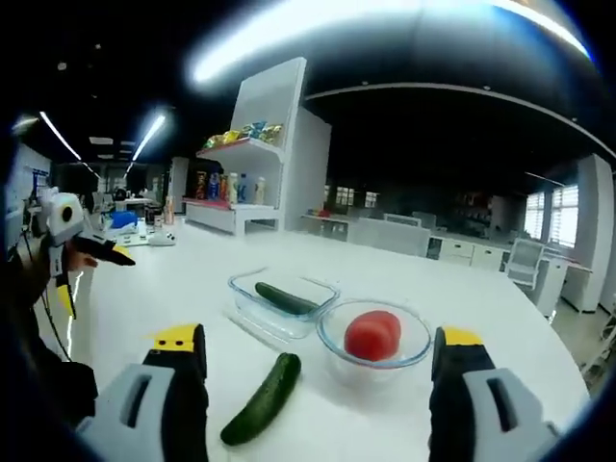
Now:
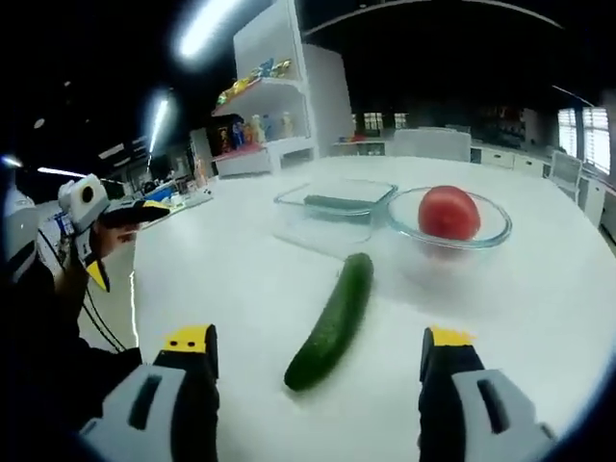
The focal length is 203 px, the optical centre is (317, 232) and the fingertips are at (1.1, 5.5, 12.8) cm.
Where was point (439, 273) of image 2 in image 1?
[359, 378]
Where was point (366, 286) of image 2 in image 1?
[292, 381]
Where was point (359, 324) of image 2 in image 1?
[284, 409]
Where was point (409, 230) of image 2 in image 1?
[335, 347]
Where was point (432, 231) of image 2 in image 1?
[354, 352]
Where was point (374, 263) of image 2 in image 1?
[303, 362]
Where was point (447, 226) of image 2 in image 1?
[366, 349]
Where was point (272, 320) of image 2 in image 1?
[215, 388]
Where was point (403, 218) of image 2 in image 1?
[332, 336]
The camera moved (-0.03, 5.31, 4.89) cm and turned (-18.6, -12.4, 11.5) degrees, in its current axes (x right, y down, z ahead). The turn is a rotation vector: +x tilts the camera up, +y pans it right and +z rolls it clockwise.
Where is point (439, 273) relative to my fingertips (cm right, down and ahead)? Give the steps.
Match in image 1: (359, 378)
Lens distortion: too large to triangulate
Depth ≈ 20.7 cm
Right of the camera ≈ 14.5 cm
Down from the camera ≈ 5.0 cm
Offset = (right, down, depth) - fingertips = (14.5, 5.0, 20.7) - (1.1, 5.5, 12.8) = (13.4, -0.5, 7.9) cm
Between the fingers? no
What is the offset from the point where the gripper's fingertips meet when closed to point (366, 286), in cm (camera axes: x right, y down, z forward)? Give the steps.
Match in image 1: (292, 381)
Lens distortion: too large to triangulate
Depth ≈ 18.3 cm
Right of the camera ≈ 4.6 cm
Down from the camera ≈ 5.1 cm
Offset = (right, down, depth) - fingertips = (4.6, 5.1, 18.3) - (1.1, 5.5, 12.8) = (3.5, -0.4, 5.5) cm
Between the fingers? no
